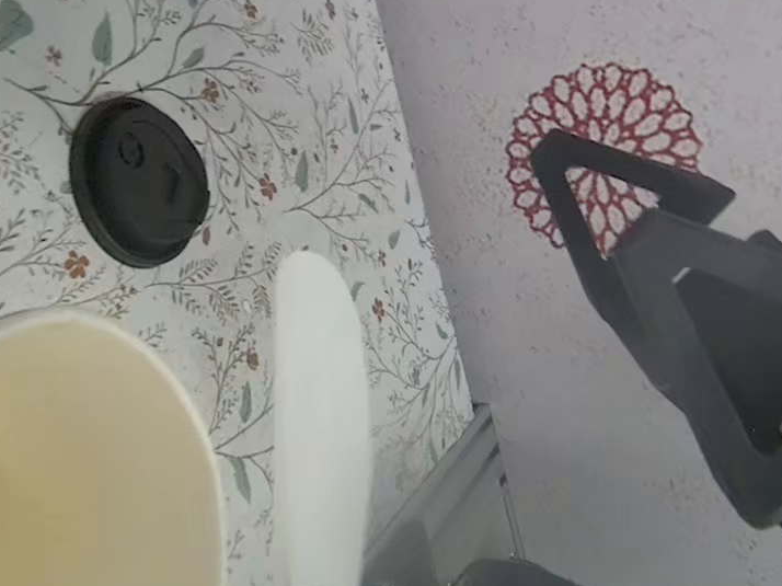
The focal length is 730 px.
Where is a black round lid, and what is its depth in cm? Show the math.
Location: (137, 171)
Edge pixels: (87, 111), (183, 247)
Apparent size = √((183 - 87)² + (247 - 111)²) = 166 px
Real size ≈ 8.7 cm
Depth = focal length × real size / apparent size = 730 × 8.7 / 166 = 38.3 cm
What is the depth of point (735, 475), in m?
0.189
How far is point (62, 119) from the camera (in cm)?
38.9
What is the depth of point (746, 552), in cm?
67.2
